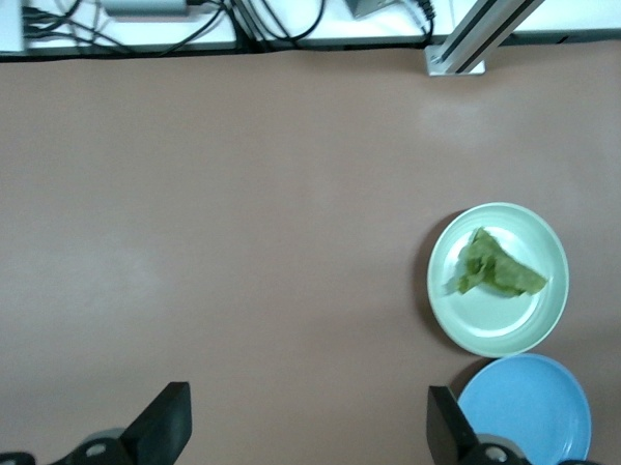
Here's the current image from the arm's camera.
How far do I shift left or right to line up with the lettuce seen at (497,267) in mm? -> Right: 212 millimetres.
In the approach direction, what's the distance between the fingertips and the lettuce seen at (497,267) in mm? -> 340 millimetres.
Tell me the up/down offset of the lettuce seen at (497,267) relative to the end effector's line of sight in the wrist image. [mm] -> Up: 14 millimetres.
